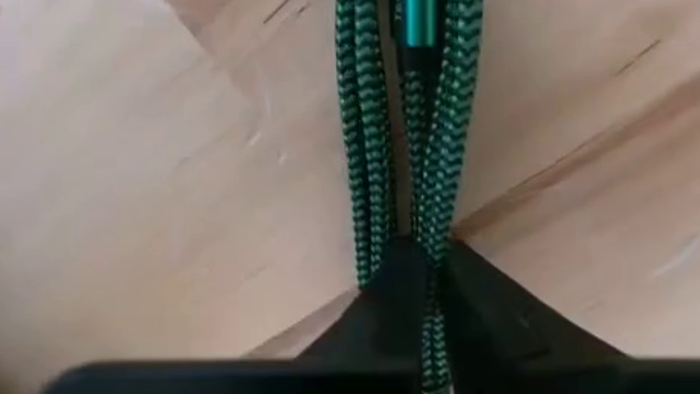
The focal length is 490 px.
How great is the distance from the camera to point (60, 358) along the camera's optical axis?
0.440 ft

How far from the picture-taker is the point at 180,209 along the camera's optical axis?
113 millimetres

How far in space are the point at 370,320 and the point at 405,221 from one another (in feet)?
0.124

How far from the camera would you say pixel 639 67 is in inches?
3.51

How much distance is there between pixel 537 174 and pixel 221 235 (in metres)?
0.071

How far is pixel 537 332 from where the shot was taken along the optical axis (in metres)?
0.064

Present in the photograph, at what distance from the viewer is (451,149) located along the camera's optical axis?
0.088 m

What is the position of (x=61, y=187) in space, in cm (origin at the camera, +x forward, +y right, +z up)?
(11.5, -6.4, 0.2)

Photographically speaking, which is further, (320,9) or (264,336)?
(264,336)

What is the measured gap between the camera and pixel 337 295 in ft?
0.384

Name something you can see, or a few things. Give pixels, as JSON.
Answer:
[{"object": "green cable", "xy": [379, 114]}]

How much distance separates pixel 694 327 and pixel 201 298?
0.116 m

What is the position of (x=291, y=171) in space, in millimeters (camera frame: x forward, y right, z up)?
(106, -12, 6)

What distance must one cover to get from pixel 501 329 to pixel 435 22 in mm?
51

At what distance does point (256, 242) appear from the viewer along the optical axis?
11.4 cm

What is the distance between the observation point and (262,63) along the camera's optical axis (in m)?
0.098

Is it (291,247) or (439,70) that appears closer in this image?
(439,70)
